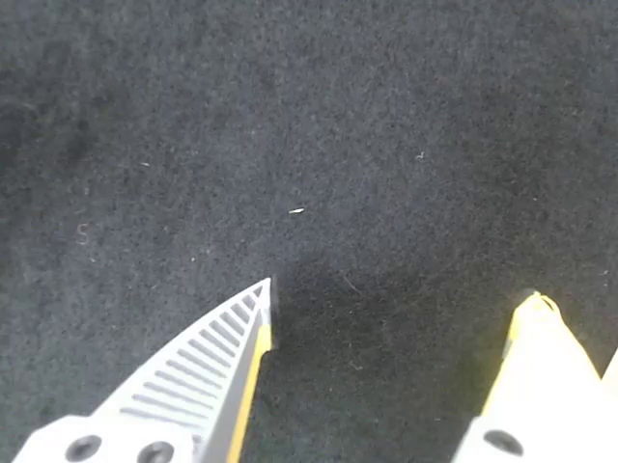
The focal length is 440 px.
[request] What depth does the camera see pixel (x=384, y=109) at?
[reply] Approximately 14 cm
[request] Taking depth into account, what's the distance between pixel (x=136, y=173) and pixel (x=331, y=255)?
[reply] Approximately 6 cm
[request] What is the depth value of pixel (x=165, y=161)?
[reply] Approximately 13 cm
[request] distance camera pixel (x=441, y=54)
[reply] Approximately 14 cm
[request] how far away is pixel (x=331, y=255) from the camera in this shot
[reply] Approximately 14 cm
[request] camera to pixel (x=610, y=147) distance pls
[reply] Approximately 15 cm
[request] Can you tell how far pixel (x=270, y=270) is from the camera?
[reply] Approximately 14 cm
